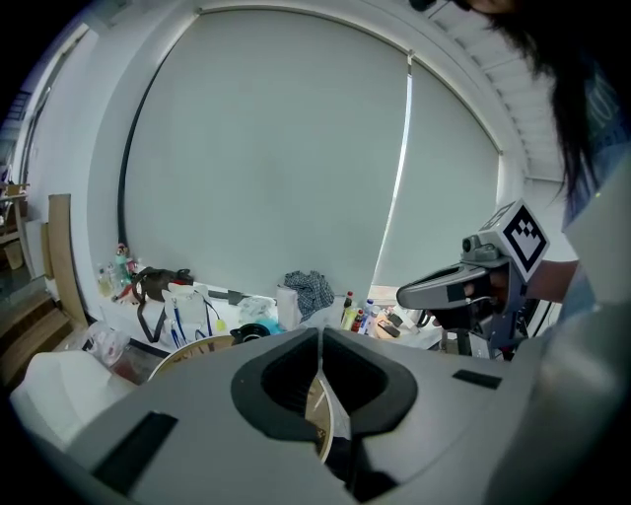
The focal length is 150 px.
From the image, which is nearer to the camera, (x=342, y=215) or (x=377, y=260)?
(x=342, y=215)

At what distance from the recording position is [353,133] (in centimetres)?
65.7

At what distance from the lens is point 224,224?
0.68 metres

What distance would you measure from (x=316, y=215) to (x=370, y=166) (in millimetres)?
405

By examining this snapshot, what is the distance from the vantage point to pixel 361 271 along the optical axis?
0.86 meters

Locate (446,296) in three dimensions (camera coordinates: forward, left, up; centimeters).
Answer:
(12.5, -13.7, -4.6)

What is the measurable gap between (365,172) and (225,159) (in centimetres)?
72.4

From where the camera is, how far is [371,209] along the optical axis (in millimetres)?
778

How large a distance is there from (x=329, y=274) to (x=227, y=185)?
714 millimetres

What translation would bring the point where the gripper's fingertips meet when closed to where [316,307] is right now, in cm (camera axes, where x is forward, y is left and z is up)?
(56.8, 0.6, -20.1)

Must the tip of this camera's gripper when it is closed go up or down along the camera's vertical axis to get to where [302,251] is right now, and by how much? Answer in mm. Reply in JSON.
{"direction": "up", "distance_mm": 65}

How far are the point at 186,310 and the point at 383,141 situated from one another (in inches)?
53.34

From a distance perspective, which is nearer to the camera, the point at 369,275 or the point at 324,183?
the point at 324,183

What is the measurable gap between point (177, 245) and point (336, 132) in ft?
3.48

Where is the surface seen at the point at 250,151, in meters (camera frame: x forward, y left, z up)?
(0.608, 0.319, 0.497)

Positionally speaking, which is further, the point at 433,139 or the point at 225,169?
the point at 433,139

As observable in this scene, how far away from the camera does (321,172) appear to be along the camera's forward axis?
0.69 m

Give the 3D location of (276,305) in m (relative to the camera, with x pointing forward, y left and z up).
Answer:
(0.825, 0.232, -0.303)

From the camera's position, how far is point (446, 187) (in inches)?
33.90

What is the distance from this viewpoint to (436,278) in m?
0.15

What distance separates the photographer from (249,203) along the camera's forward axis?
26.61 inches

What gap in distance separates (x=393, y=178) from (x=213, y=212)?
1004mm

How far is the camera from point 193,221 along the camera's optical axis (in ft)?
2.12

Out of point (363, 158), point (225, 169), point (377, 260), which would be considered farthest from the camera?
point (377, 260)

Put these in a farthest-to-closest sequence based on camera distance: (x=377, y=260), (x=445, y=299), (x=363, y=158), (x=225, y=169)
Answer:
1. (x=377, y=260)
2. (x=363, y=158)
3. (x=225, y=169)
4. (x=445, y=299)

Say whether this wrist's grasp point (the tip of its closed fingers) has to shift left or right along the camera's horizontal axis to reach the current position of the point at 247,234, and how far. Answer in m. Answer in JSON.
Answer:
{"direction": "left", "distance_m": 0.355}

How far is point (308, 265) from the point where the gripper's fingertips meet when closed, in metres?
0.69
